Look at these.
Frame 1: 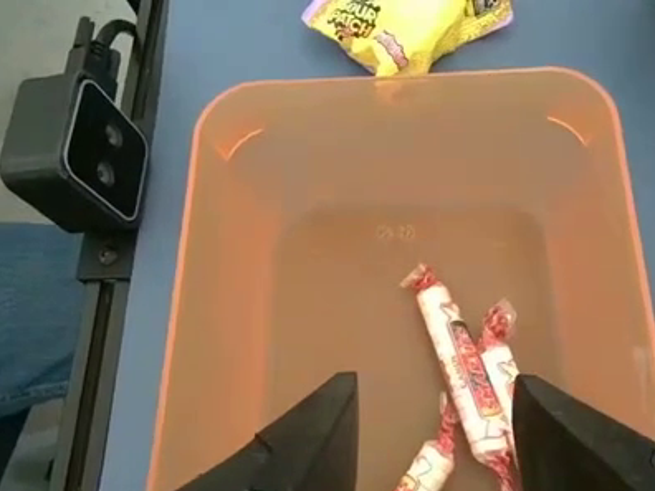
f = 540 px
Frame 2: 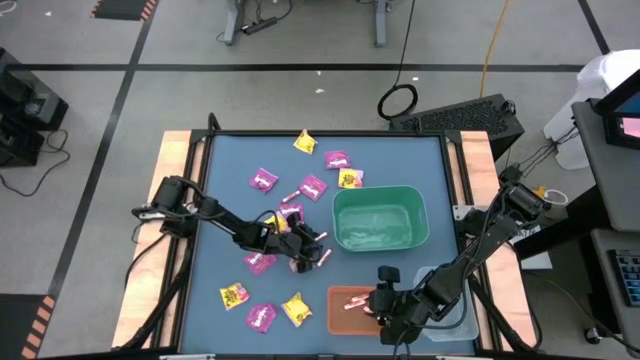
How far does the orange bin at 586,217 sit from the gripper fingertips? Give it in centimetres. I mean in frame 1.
9.7 cm
